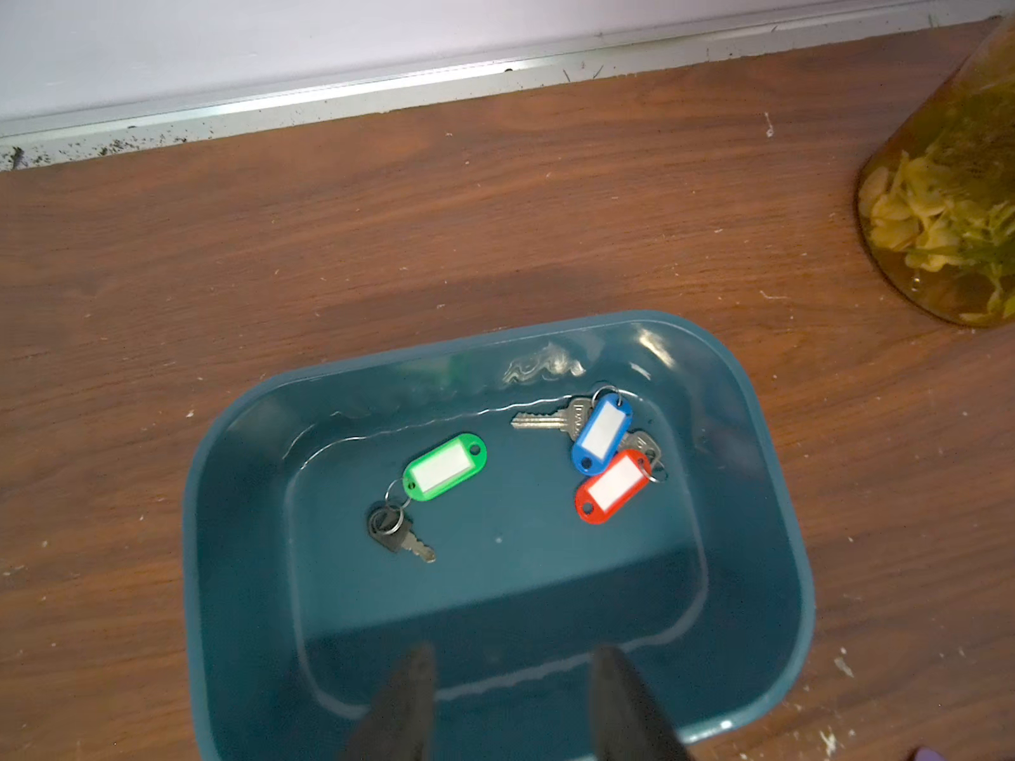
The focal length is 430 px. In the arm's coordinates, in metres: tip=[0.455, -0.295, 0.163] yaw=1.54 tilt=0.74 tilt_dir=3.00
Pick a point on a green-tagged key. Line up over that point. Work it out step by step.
Green-tagged key: pixel (446, 467)
Where the gripper would land: (476, 585)
Gap right in the picture ≈ -0.018 m
Gap up in the picture ≈ 0.055 m
Picture right, in the arm's axes = (cos(yaw), sin(yaw)) = (cos(1.54), sin(1.54)) = (0.031, 1.000)
Picture up, in the arm's axes = (-sin(yaw), cos(yaw)) = (-1.000, 0.031)
Move = gap right * picture right + gap up * picture up = -0.018 * (0.031, 1.000) + 0.055 * (-1.000, 0.031) = (-0.056, -0.016) m
Target = tip + move = (0.455, -0.295) + (-0.056, -0.016) = (0.399, -0.311) m
Distance to move = sqrt((-0.056)^2 + (-0.016)^2) = 0.058 m
Lined up before moving (within 0.02 m)? 0.058 >= 0.02, so no
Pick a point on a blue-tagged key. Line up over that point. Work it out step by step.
Blue-tagged key: pixel (601, 434)
Where the gripper would land: (476, 585)
Gap right in the picture ≈ 0.068 m
Gap up in the picture ≈ 0.074 m
Picture right, in the arm's axes = (cos(yaw), sin(yaw)) = (cos(1.54), sin(1.54)) = (0.031, 1.000)
Picture up, in the arm's axes = (-sin(yaw), cos(yaw)) = (-1.000, 0.031)
Move = gap right * picture right + gap up * picture up = 0.068 * (0.031, 1.000) + 0.074 * (-1.000, 0.031) = (-0.072, 0.070) m
Target = tip + move = (0.455, -0.295) + (-0.072, 0.070) = (0.383, -0.225) m
Distance to move = sqrt((-0.072)^2 + 0.070^2) = 0.100 m
Lined up before moving (within 0.02 m)? 0.100 >= 0.02, so no
